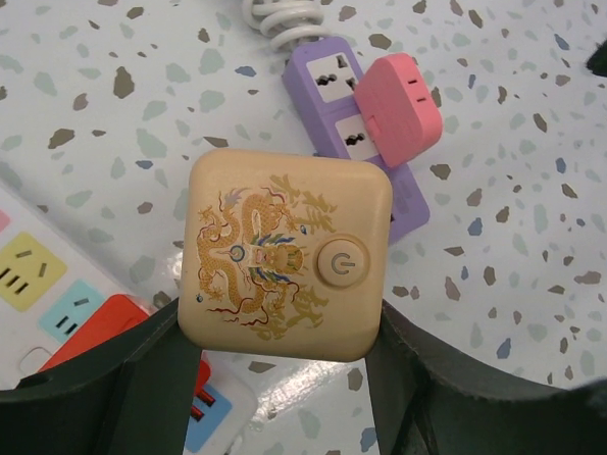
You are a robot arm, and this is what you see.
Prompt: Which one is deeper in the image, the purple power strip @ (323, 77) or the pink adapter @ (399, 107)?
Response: I'd go with the purple power strip.

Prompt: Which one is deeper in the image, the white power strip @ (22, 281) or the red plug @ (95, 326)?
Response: I'd go with the white power strip.

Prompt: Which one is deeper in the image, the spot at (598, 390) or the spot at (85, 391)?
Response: I'd go with the spot at (85, 391).

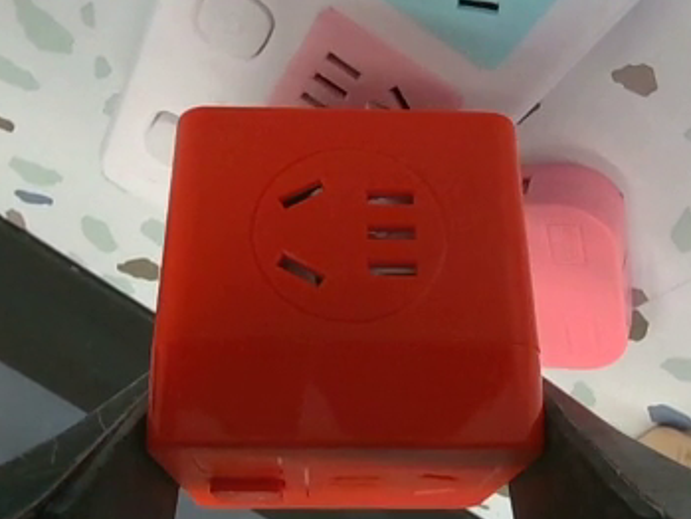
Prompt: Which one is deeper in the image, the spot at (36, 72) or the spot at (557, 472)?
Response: I'd go with the spot at (36, 72).

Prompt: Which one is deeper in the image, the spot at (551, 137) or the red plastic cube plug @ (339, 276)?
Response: I'd go with the spot at (551, 137).

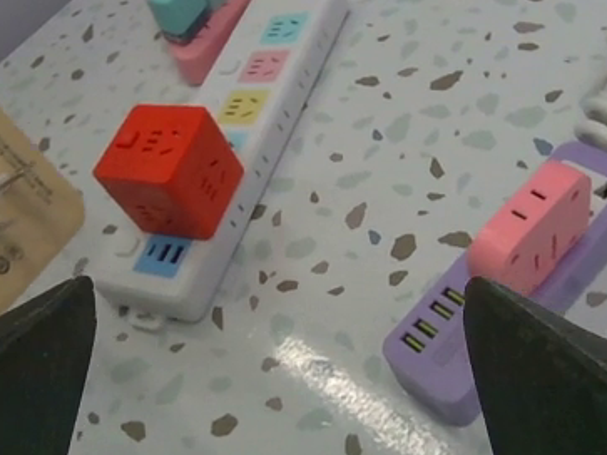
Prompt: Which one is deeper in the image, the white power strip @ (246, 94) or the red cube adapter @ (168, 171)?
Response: I'd go with the white power strip.

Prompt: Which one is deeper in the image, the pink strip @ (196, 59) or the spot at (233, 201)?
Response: I'd go with the pink strip @ (196, 59).

